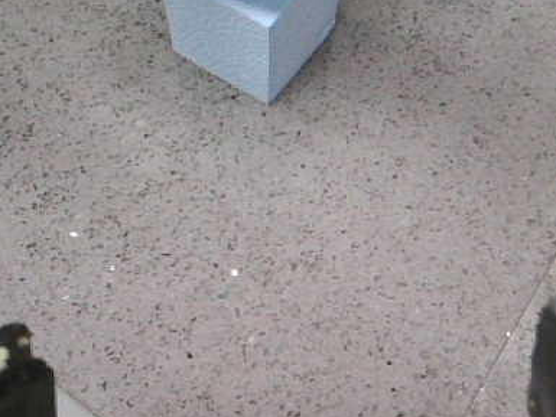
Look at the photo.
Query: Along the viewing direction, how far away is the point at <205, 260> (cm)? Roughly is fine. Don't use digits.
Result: thirty-one centimetres
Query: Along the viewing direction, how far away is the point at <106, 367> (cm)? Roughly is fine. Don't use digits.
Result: twenty-nine centimetres
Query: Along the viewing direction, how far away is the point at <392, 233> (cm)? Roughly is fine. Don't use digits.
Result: thirty-two centimetres
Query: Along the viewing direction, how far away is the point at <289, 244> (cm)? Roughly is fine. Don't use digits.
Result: thirty-two centimetres
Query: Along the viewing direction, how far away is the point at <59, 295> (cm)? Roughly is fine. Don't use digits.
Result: thirty centimetres
